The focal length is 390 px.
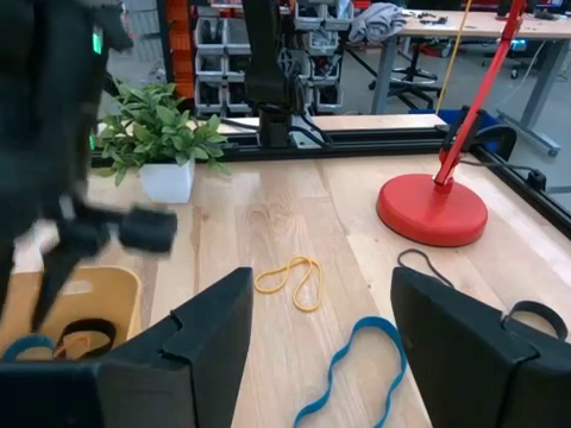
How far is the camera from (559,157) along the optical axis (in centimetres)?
248.3

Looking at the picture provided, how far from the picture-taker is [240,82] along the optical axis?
2.081 metres

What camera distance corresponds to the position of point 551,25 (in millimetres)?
2280

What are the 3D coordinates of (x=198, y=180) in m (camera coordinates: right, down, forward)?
(-0.136, -0.052, 0.598)

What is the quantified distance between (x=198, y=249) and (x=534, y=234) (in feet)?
1.458

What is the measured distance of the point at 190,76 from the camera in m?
2.326

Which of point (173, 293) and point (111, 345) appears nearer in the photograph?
point (111, 345)

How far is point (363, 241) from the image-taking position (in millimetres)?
490

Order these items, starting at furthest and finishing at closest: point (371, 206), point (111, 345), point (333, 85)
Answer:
1. point (333, 85)
2. point (371, 206)
3. point (111, 345)

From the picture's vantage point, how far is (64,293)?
1.087 feet

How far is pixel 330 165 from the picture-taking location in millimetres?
647

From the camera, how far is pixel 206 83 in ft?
6.992

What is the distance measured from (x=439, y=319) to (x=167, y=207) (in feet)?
1.634

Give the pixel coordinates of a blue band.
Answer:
(359, 357)

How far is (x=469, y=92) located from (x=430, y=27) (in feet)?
4.826

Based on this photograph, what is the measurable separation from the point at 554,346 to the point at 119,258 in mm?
457

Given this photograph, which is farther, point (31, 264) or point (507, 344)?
point (31, 264)

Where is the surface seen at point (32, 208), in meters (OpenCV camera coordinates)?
(-0.125, -0.003, 0.188)
